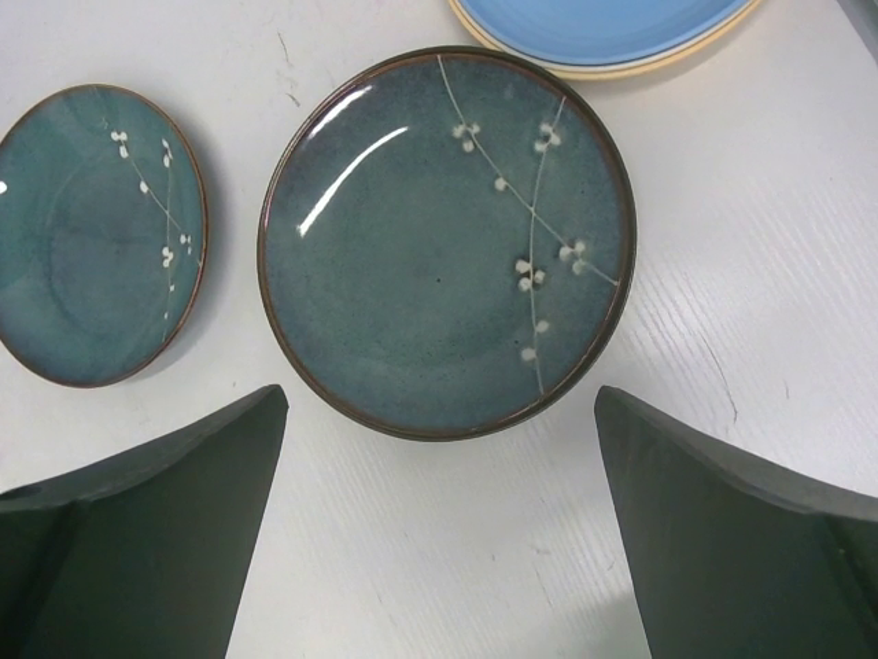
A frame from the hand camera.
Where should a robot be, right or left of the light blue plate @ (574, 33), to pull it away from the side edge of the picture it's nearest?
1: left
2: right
1
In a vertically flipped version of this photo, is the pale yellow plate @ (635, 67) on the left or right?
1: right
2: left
1
